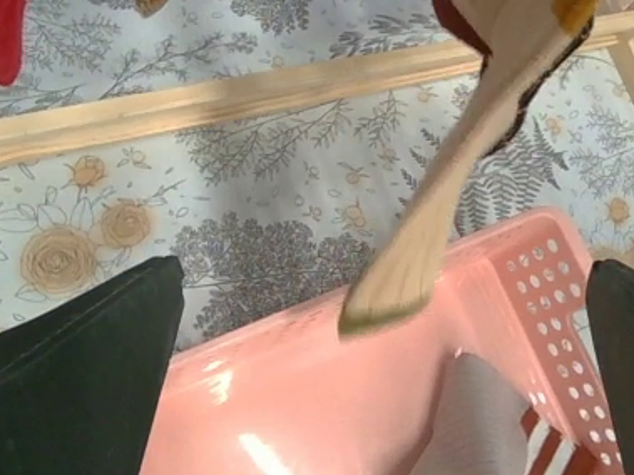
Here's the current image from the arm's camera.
**please estimate depth for the spot at pixel 67,52
(Unit: inches)**
18.1 inches

**Let me know the depth of the spot at pixel 415,0. (Unit: inches)**
21.2 inches

**Q: distance between the spot at pixel 149,176 and the spot at pixel 320,52 (inches)?**
5.9 inches

**The spot at pixel 557,270 vs the spot at pixel 465,224, which is nearer the lens?**
the spot at pixel 557,270

**Looking at this photo, what's the depth of the spot at pixel 273,293 (inches)?**
17.6 inches

**What's the distance between the spot at pixel 465,224 and the spot at pixel 557,270 (inches)?**
3.3 inches

**Tell me the distance from the viewpoint to the spot at pixel 320,52. (Unit: inches)**
19.9 inches

**Could you tell me how far apart the spot at pixel 415,0 and the spot at pixel 273,293 really are (inches)?**
10.1 inches

